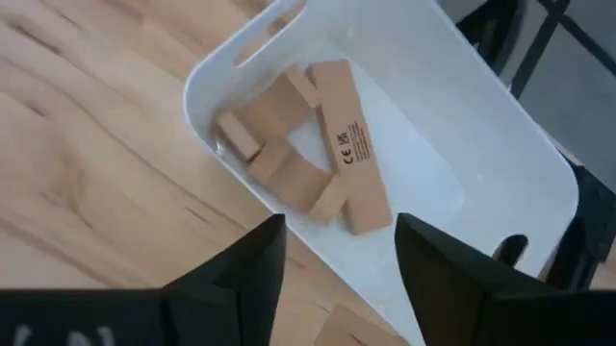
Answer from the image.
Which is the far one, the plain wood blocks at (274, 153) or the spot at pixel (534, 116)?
spot at pixel (534, 116)
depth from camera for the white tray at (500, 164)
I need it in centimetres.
20.6
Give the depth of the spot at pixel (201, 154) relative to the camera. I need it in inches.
8.0
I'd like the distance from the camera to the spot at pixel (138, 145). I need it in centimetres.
19.4
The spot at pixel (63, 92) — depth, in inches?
7.3
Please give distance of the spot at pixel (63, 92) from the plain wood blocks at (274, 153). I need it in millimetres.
132
